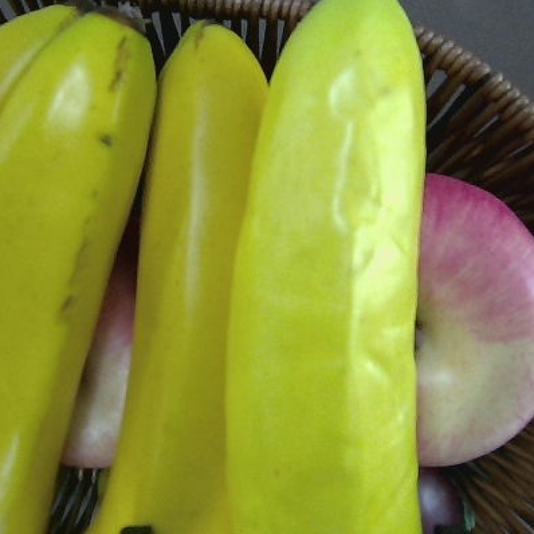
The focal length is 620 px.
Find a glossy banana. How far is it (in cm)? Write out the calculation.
Pixel: (321, 353)
Opposite edges: (238, 255), (416, 257)
Size in pixels = √((416 - 238)² + (257 - 255)²) = 178 px
True size ≈ 3.7 cm
Depth = focal length · true size / size in pixels = 620 · 3.7 / 178 = 12.9 cm
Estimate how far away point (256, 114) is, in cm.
15.5
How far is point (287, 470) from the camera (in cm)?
12.0
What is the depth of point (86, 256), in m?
0.15
